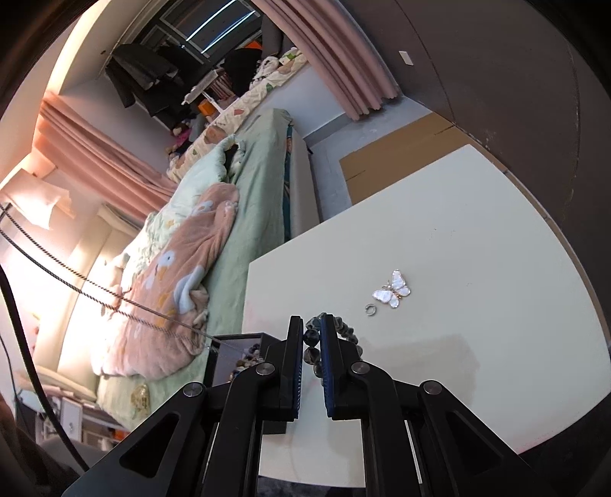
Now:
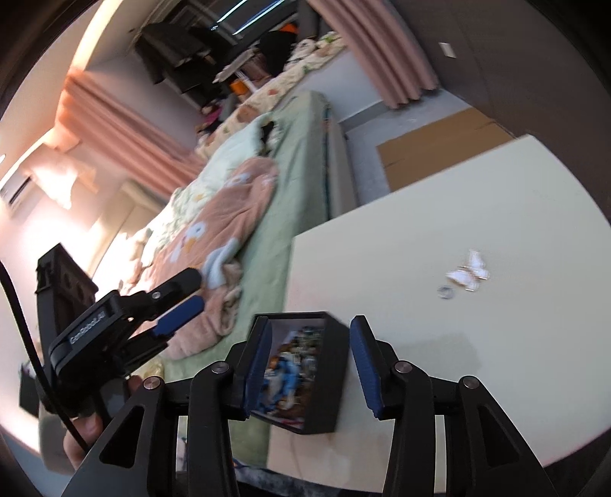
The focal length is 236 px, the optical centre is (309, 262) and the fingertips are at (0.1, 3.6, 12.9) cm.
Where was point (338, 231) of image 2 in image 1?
[287, 256]
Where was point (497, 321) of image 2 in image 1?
[416, 334]
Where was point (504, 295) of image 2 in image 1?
[423, 310]
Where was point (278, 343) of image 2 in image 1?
[237, 359]
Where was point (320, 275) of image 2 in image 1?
[269, 298]
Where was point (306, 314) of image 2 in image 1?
[251, 335]
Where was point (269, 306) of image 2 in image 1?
[230, 327]
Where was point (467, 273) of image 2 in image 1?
[389, 292]
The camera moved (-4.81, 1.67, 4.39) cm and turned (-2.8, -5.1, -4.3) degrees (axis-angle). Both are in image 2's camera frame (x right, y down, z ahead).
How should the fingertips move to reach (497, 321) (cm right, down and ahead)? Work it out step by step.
Match in image 1: (416, 334)
Lens distortion: too large to triangulate
Depth by eye ≈ 15.2 cm
Right of the camera ≈ 16.4 cm
Down from the camera ≈ 5.1 cm
Offset = (right, down, depth) − fingertips = (16.4, 5.1, 15.2) − (0.1, 3.6, 12.9) = (16.3, 1.5, 2.3) cm
Between the fingers? no
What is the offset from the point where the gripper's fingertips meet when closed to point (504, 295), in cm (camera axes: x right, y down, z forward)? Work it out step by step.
Match in image 1: (423, 310)
Lens distortion: too large to triangulate
Depth by eye ≈ 15.7 cm
Right of the camera ≈ 17.6 cm
Down from the camera ≈ 2.9 cm
Offset = (right, down, depth) − fingertips = (17.6, 2.9, 15.7) − (0.1, 3.6, 12.9) = (17.5, -0.7, 2.8) cm
Between the fingers? no
